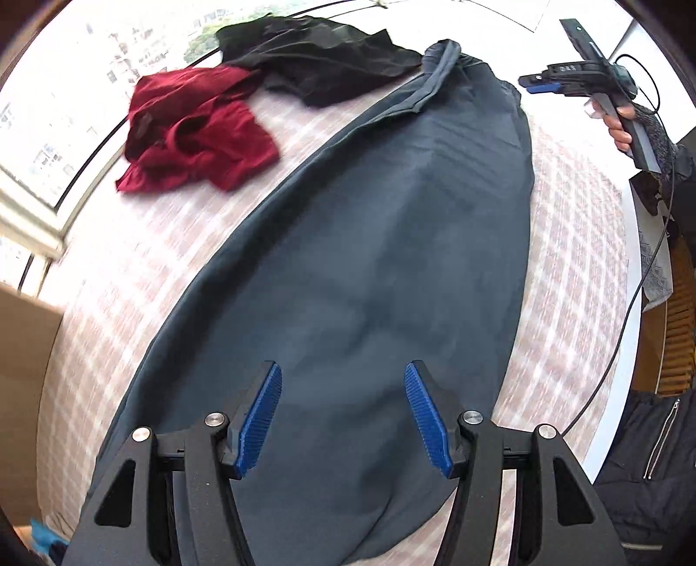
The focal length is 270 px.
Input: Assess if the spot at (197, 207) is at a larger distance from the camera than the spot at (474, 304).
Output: yep
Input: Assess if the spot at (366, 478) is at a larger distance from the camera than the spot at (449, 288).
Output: nope
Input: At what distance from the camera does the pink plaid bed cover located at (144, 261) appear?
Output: The camera is 0.205 m from the pink plaid bed cover located at (144, 261).
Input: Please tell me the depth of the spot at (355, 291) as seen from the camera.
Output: 0.186 m or so.
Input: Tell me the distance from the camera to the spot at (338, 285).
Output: 0.186 m.
